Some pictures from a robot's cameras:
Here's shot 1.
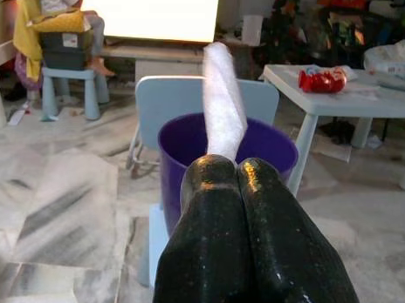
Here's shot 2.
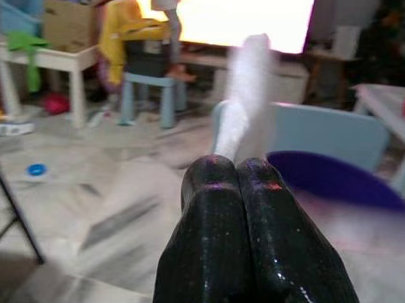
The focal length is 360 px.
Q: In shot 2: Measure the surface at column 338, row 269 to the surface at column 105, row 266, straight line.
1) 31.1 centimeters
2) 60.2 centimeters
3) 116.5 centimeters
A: 3
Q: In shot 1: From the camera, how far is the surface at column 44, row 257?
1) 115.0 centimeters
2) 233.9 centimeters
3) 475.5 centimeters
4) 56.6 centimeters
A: 1
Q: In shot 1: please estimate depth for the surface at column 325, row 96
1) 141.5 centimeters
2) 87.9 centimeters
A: 1
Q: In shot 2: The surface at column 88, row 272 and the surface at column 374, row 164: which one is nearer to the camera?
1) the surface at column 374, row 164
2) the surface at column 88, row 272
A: 1
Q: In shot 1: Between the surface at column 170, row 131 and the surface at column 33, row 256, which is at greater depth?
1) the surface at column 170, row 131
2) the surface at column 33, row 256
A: 2
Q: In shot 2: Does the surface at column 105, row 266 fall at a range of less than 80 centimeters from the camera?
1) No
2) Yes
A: 1
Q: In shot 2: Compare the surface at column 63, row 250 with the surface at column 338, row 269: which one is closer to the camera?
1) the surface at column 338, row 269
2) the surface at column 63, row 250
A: 1
